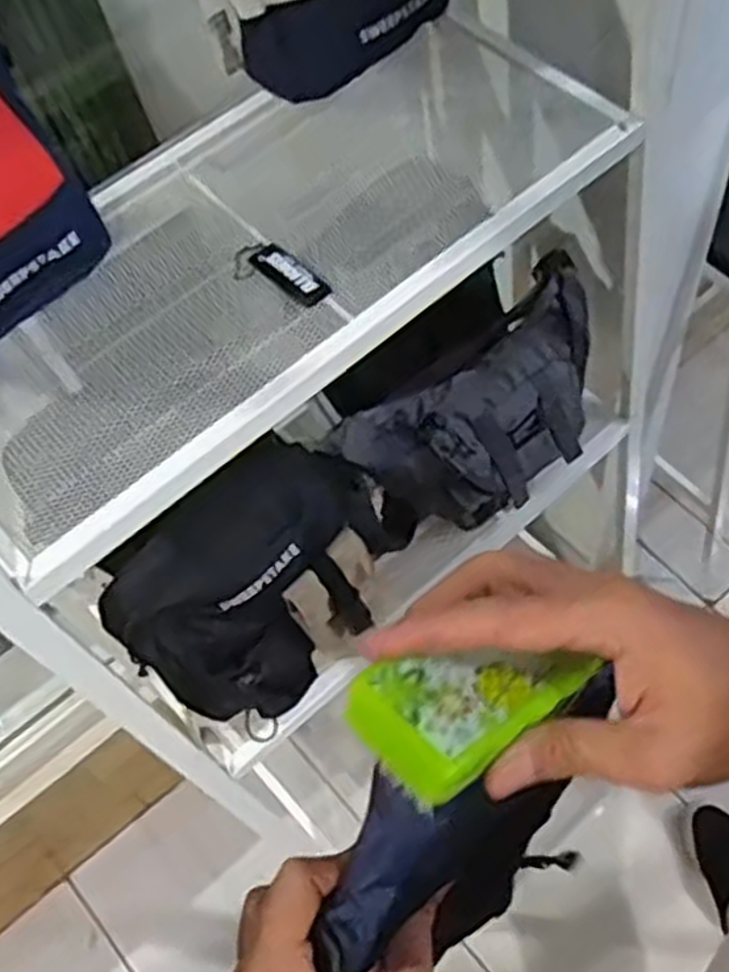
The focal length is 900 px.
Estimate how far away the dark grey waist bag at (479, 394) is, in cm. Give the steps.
Edge pixels: (334, 454), (572, 260)
Real size ≈ 29.8 cm
Size in pixels = √((572 - 334)² + (454 - 260)²) = 307 px
Distance = focal length × real size / size in pixels = 900 × 29.8 / 307 = 87.4 cm
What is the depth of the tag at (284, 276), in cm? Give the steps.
Edge pixels: (255, 247), (323, 301)
Real size ≈ 5.9 cm
Size in pixels = √((323 - 255)² + (301 - 247)²) = 87 px
Distance = focal length × real size / size in pixels = 900 × 5.9 / 87 = 61.0 cm
